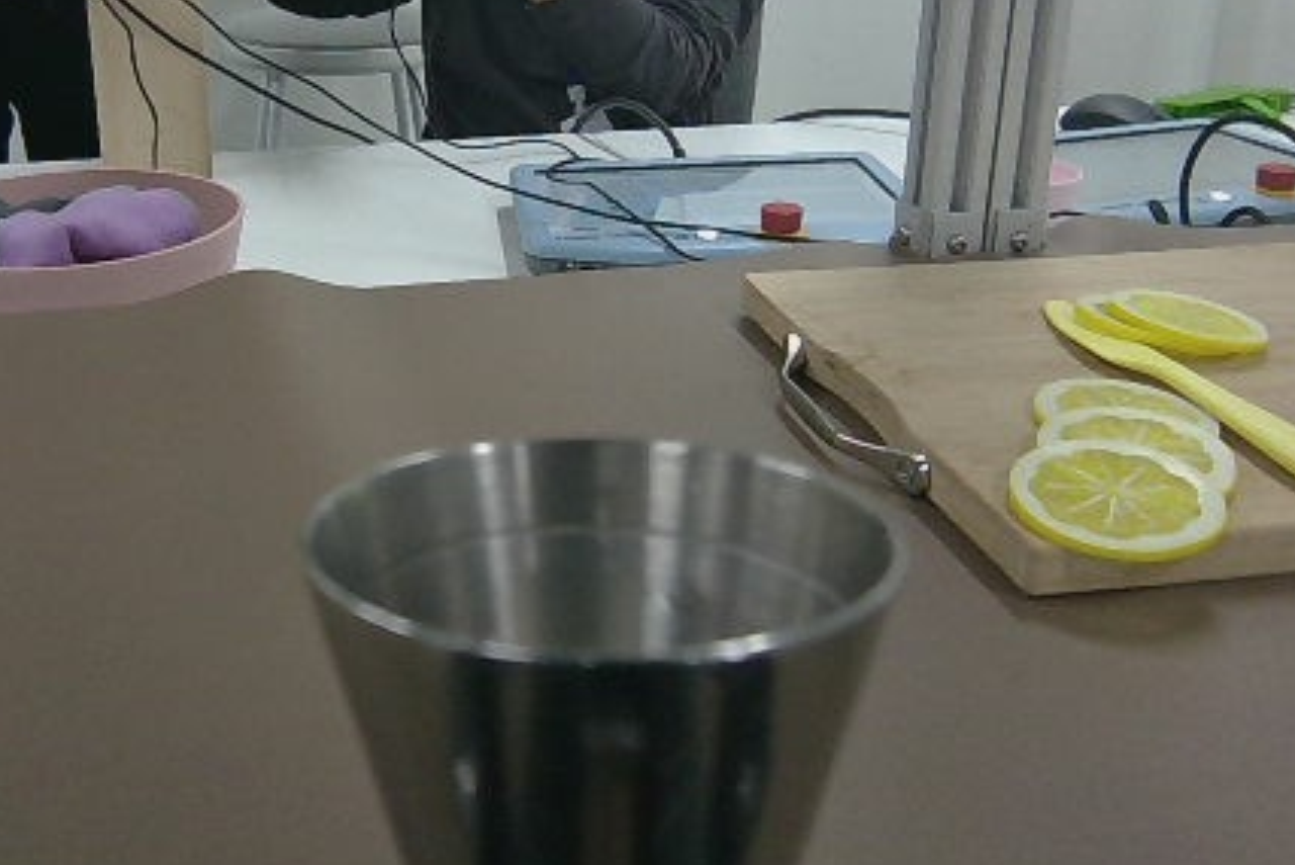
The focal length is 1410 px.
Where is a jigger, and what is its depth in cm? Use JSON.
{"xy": [507, 578], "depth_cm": 13.7}
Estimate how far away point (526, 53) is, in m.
1.505
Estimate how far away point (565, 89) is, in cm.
149.5
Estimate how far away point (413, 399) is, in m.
0.540
